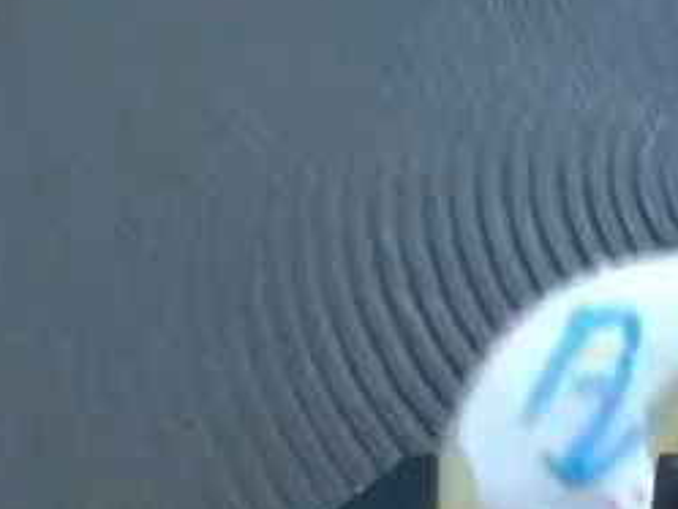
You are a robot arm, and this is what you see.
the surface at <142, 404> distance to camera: 168 millimetres
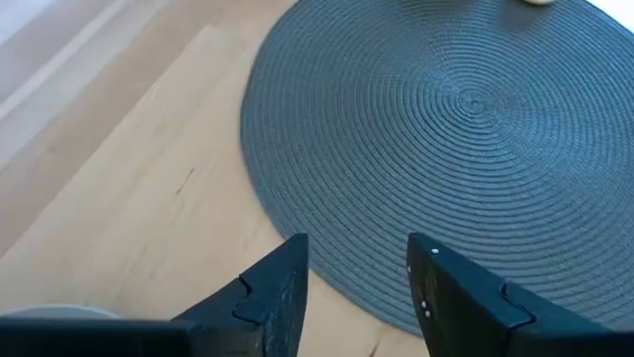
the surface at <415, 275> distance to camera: 96 millimetres
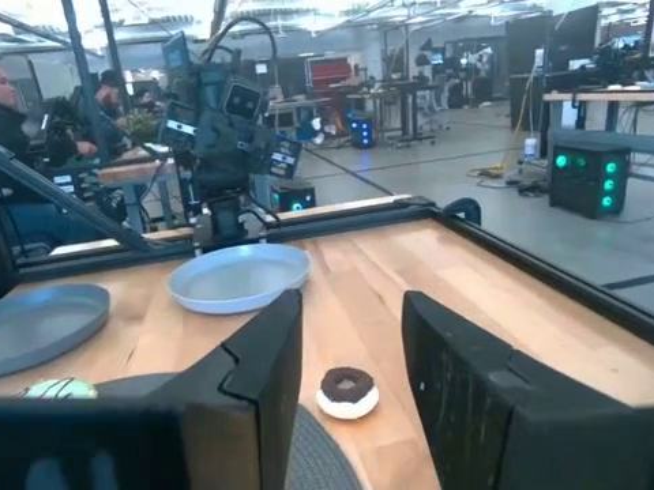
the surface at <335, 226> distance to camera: 775 millimetres
